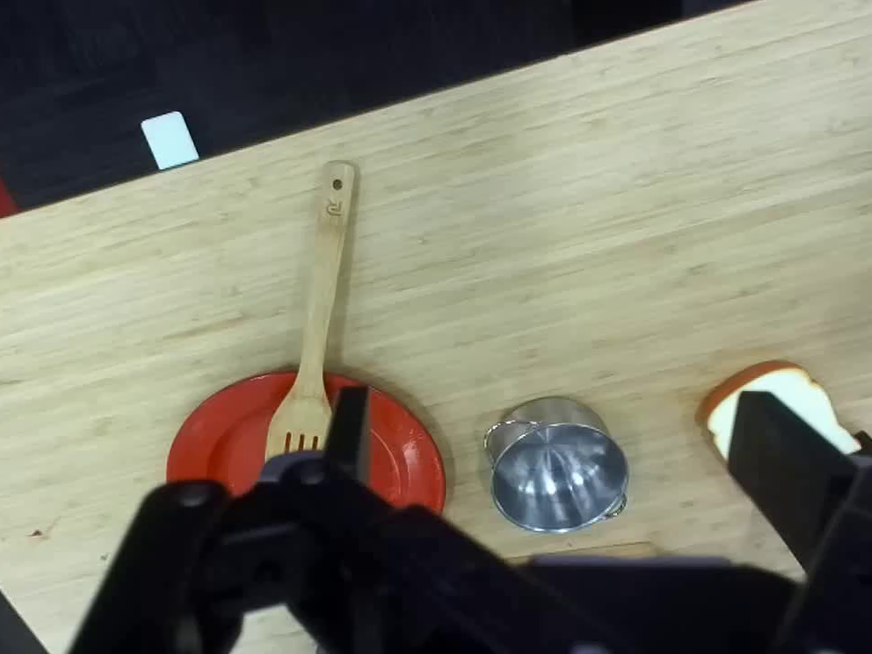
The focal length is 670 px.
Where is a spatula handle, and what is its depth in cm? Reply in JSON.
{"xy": [336, 184], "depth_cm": 52.7}
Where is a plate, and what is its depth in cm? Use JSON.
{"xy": [219, 443], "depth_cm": 61.1}
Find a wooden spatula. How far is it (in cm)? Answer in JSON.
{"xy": [300, 421], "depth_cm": 56.2}
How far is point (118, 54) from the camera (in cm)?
119.3
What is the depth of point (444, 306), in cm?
57.4
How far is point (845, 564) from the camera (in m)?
0.086
